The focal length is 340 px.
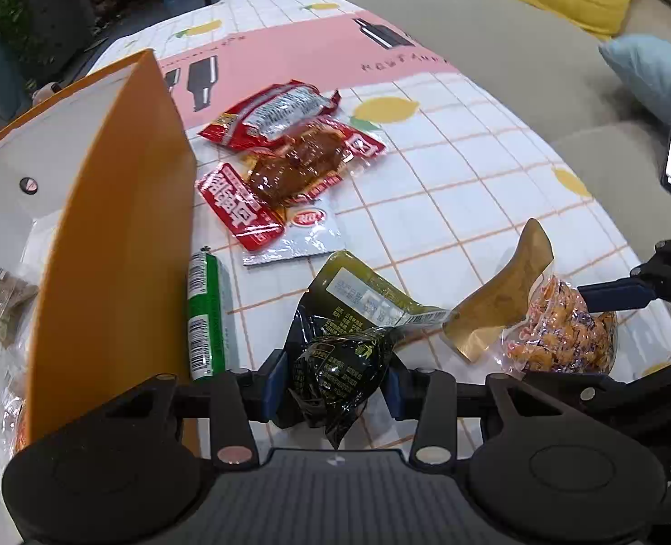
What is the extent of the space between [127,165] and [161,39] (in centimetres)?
64.4

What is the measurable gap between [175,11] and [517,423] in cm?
379.5

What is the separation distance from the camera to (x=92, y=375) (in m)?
0.09

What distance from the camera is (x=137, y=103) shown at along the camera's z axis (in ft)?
0.49

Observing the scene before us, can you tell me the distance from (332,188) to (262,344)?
0.12 metres

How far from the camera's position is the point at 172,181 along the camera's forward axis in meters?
0.20

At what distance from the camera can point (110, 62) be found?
506 mm

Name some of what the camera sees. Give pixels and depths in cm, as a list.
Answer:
- checked tablecloth (447, 200): 23.0 cm
- orange box (112, 254): 11.6 cm
- dark green snack packet (343, 368): 12.7 cm
- green tube (205, 314): 16.9 cm
- red packet (275, 112): 25.0 cm
- red-and-brown meat packet (289, 173): 21.5 cm

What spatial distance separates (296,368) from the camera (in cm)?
13.4

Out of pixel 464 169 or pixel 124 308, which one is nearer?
pixel 124 308

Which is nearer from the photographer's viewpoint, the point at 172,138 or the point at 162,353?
the point at 162,353

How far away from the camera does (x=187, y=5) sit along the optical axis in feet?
7.74

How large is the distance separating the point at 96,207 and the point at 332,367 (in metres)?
0.11

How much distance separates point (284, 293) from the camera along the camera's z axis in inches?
7.83

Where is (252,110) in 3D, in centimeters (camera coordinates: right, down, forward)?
(-6.9, -13.6, 25.5)

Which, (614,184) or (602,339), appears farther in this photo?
(614,184)

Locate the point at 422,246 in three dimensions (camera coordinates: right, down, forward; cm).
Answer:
(5.5, -1.6, 21.1)

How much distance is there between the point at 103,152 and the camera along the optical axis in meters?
0.12
